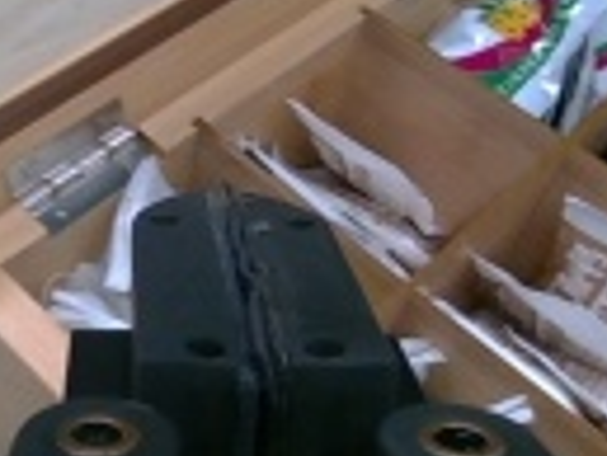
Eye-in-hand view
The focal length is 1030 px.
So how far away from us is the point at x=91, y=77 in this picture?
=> 0.254 meters.
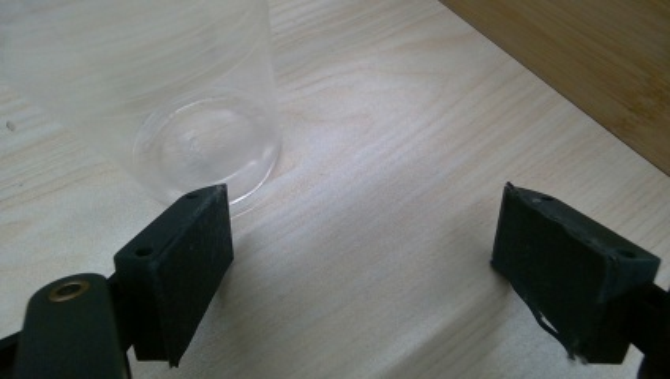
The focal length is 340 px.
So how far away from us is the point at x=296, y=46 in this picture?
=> 0.146 meters.
